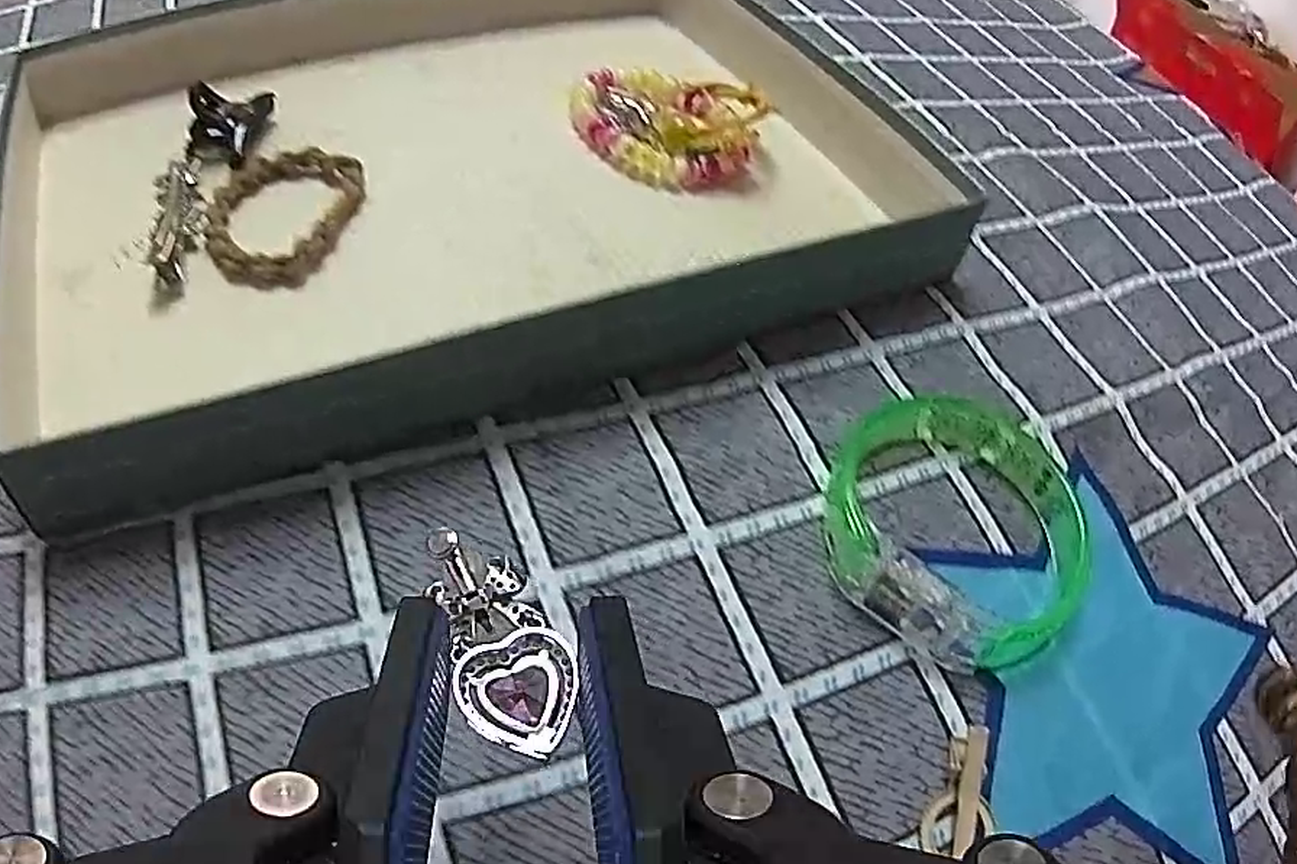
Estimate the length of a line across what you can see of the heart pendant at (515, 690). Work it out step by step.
Physical size ≈ 1.8 cm
Opposite edges: (515, 628), (515, 750)
Size in the image = 750 − 628 = 122 px
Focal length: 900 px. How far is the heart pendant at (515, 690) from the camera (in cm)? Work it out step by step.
Distance = focal length × physical size ÷ size in the image = 900 × 1.8 ÷ 122 = 13.3 cm
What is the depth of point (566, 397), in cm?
23.2
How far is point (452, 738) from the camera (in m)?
0.171
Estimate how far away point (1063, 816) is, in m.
0.158
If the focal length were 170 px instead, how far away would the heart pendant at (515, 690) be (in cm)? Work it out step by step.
Distance = focal length × physical size ÷ size in the image = 170 × 1.8 ÷ 122 = 2.5 cm
